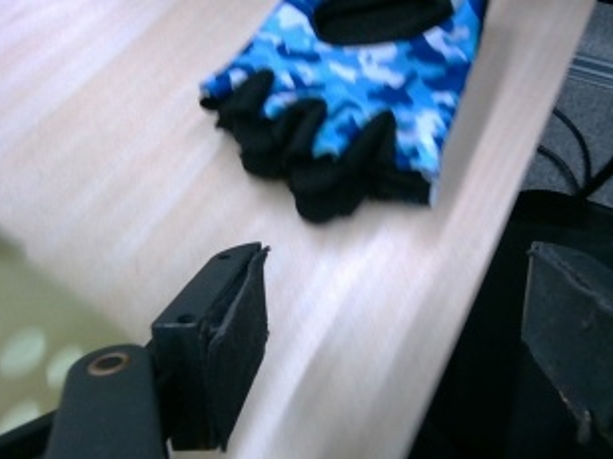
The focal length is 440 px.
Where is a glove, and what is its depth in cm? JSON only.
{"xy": [334, 98], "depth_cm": 14.5}
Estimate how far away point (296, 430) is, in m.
0.121
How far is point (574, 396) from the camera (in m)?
0.083
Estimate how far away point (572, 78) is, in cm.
116.3
